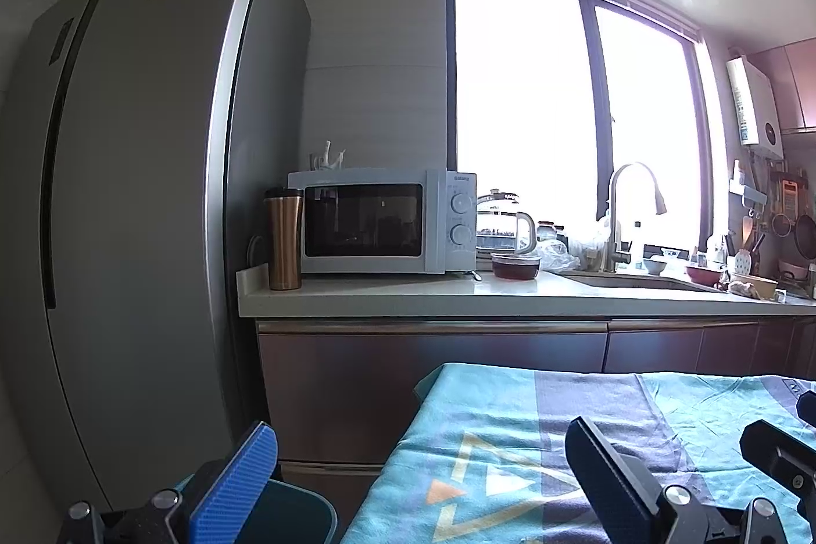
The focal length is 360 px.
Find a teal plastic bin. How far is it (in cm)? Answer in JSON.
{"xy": [290, 527], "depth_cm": 31.4}
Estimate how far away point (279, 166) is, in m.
0.845
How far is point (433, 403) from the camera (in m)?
0.403
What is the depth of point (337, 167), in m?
0.942
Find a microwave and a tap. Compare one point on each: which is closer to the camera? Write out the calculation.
Microwave: pixel (364, 220), depth ≈ 78.0 cm
Tap: pixel (613, 254), depth ≈ 114.4 cm
Compare the depths: 78.0 < 114.4
Answer: microwave
